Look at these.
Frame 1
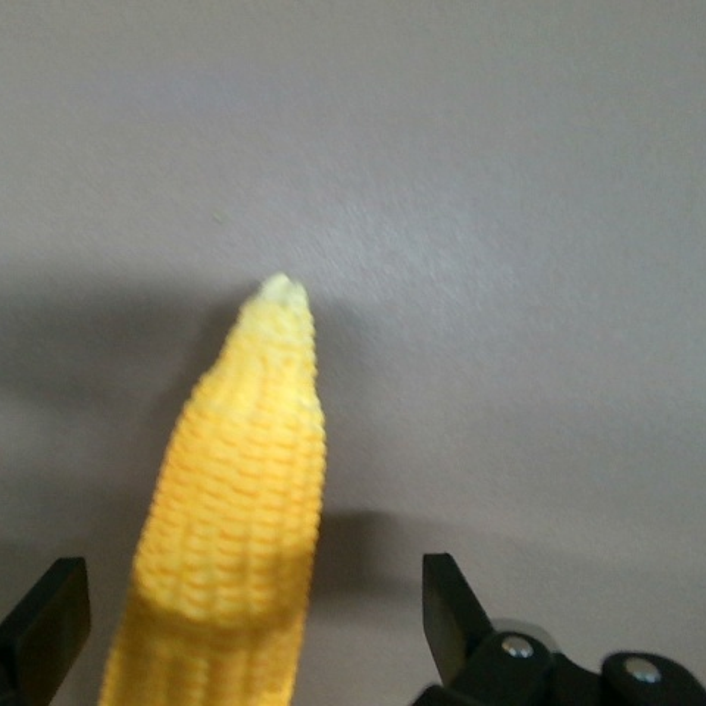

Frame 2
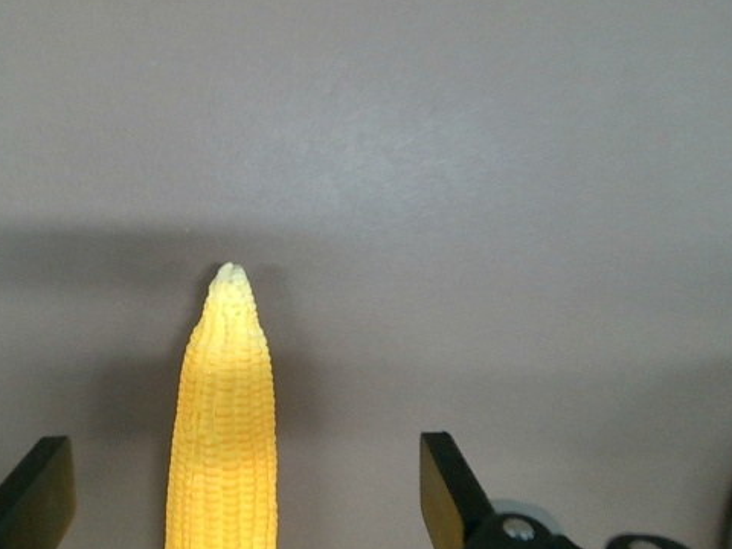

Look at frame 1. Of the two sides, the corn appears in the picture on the left.
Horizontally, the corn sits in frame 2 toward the left.
